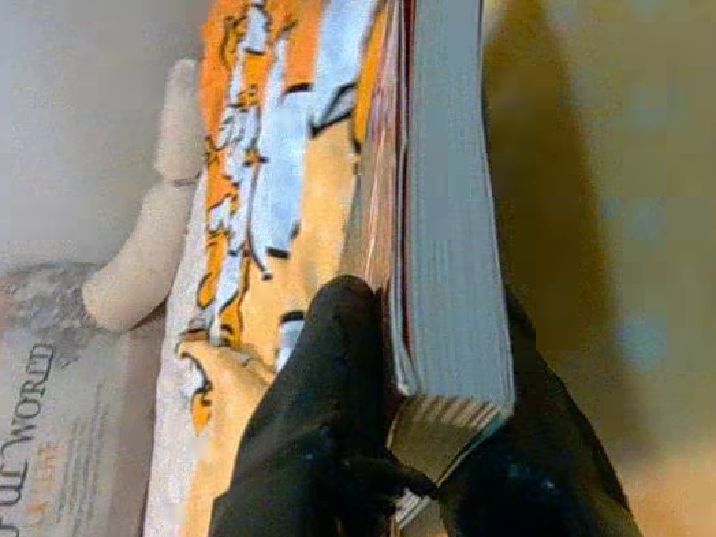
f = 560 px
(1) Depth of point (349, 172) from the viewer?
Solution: roughly 32.1 cm
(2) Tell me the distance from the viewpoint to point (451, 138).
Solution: roughly 7.6 cm
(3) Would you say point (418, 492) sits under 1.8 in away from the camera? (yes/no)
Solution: no
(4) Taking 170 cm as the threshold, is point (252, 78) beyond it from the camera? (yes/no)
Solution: no
